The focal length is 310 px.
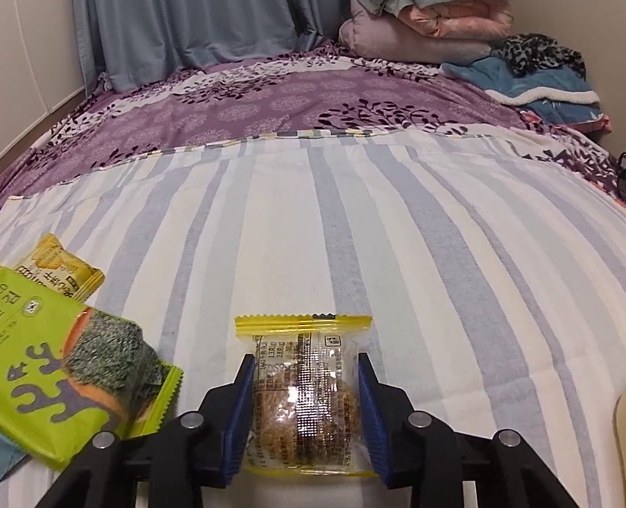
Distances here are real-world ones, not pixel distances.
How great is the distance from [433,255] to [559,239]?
124 millimetres

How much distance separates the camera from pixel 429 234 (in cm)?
19.7

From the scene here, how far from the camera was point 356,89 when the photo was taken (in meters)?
0.705

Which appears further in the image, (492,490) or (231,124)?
(231,124)

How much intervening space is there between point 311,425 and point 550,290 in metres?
0.169

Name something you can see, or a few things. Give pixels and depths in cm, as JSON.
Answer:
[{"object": "yellow-edged cake packet", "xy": [305, 399], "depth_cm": 9.7}]

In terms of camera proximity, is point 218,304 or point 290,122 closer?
point 218,304

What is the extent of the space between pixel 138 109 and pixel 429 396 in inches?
39.87

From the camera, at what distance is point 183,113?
0.657m

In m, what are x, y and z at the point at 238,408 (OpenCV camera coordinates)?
(-0.021, 0.043, 0.077)

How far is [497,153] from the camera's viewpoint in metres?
0.455

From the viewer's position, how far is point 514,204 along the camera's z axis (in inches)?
8.90

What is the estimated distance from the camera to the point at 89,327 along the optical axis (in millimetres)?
112

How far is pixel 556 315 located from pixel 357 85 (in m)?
0.770

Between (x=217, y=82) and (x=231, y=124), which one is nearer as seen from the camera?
(x=231, y=124)

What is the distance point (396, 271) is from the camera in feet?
0.569

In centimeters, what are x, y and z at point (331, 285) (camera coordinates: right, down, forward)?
(1.0, 1.7, 17.0)

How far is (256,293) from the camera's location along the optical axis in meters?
0.168
